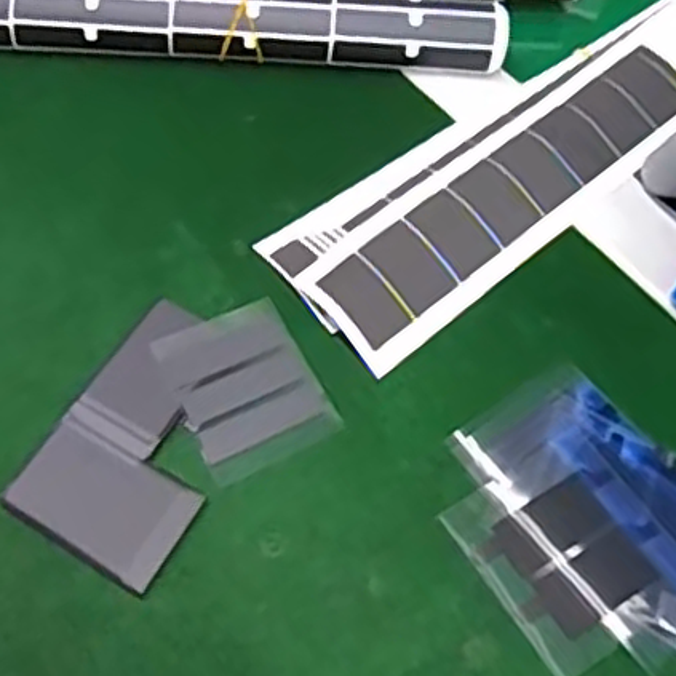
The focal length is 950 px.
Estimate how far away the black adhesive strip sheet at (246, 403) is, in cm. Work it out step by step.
Endpoints: (210, 318), (281, 459)
Actual span ≈ 5.7 cm
Span in the image = √((281 - 210)² + (459 - 318)²) = 158 px
Depth = focal length · actual span / span in the image = 950 · 5.7 / 158 = 34.3 cm
